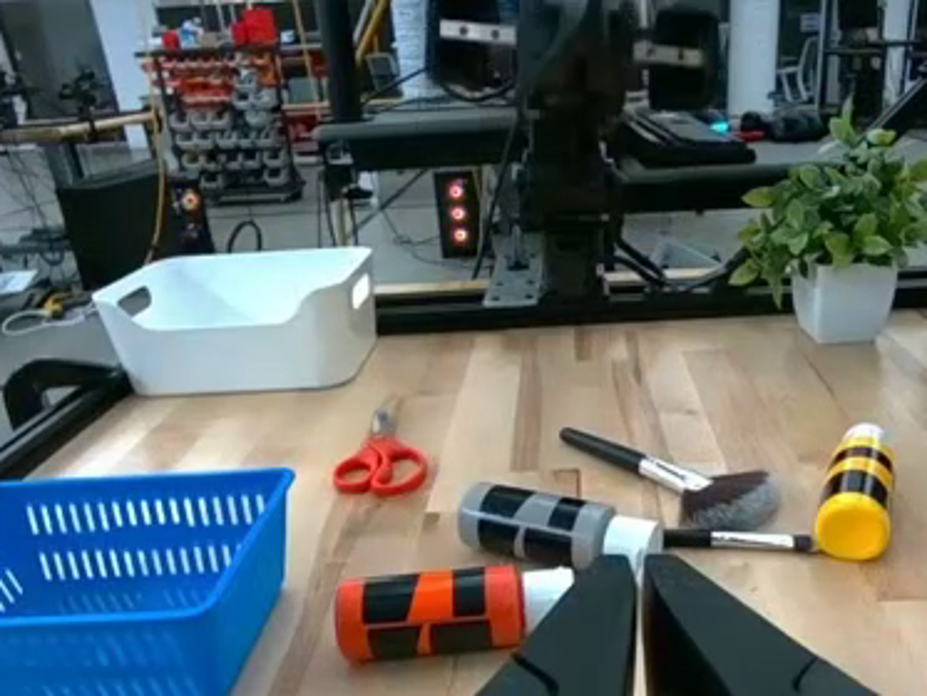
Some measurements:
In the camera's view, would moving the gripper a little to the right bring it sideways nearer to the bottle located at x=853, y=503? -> yes
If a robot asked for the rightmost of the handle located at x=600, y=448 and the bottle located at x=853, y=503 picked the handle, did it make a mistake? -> yes
